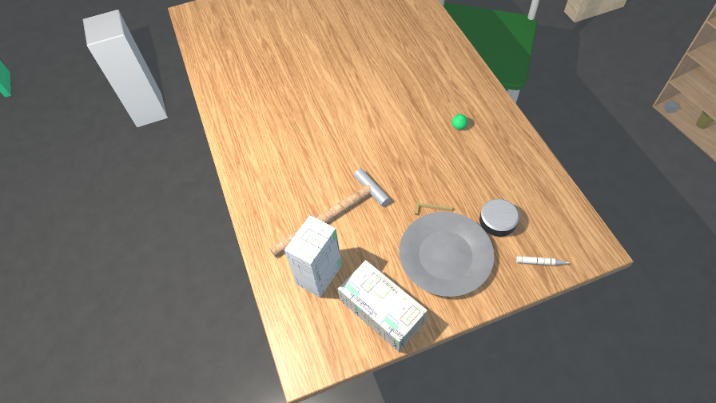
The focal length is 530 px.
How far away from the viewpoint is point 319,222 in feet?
3.460

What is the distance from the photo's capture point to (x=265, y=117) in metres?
1.433

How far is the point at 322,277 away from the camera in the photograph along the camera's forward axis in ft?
3.626

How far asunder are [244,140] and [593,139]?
172.9cm

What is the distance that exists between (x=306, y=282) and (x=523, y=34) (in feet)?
5.099

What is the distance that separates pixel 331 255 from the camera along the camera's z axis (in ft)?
3.587

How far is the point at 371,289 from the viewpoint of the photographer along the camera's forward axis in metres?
1.084

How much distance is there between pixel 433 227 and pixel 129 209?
163.5 cm

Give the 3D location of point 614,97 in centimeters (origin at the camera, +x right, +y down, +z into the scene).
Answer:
(123.4, -50.3, 256.5)

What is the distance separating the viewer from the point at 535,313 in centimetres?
201.5

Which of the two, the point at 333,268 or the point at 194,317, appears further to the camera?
the point at 194,317

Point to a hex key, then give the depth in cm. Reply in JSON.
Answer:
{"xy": [430, 206], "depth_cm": 125.2}

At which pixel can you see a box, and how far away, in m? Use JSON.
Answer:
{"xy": [382, 305], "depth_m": 1.065}

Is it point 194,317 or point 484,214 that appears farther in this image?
point 194,317

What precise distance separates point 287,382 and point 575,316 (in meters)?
1.348

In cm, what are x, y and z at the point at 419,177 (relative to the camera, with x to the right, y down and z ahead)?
(15.2, -5.8, 130.5)

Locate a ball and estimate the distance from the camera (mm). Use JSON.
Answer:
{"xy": [459, 121], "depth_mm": 1347}

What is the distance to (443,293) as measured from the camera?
1125 mm

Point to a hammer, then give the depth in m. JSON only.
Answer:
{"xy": [342, 206], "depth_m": 1.243}

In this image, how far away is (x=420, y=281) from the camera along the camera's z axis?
1.144 m

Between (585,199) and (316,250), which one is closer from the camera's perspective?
(316,250)
